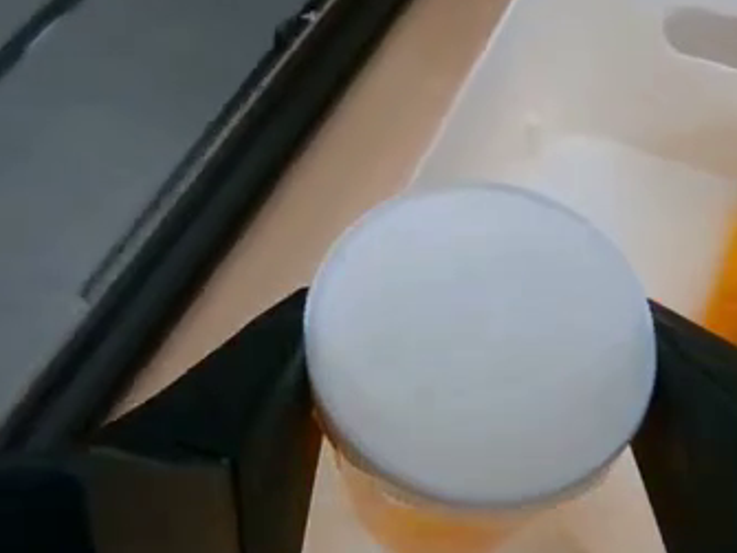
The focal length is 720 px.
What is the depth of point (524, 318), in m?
0.088
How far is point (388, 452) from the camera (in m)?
0.081
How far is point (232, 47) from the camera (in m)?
1.516
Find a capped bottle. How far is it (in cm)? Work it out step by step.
Position in the image: (476, 355)
Opposite edges: (322, 419), (648, 304)
Size in pixels = sqrt((648 - 322)^2 + (419 - 304)^2) = 346 px
Physical size ≈ 4.2 cm
Distance = focal length * physical size / size in pixels = 720 * 4.2 / 346 = 8.7 cm
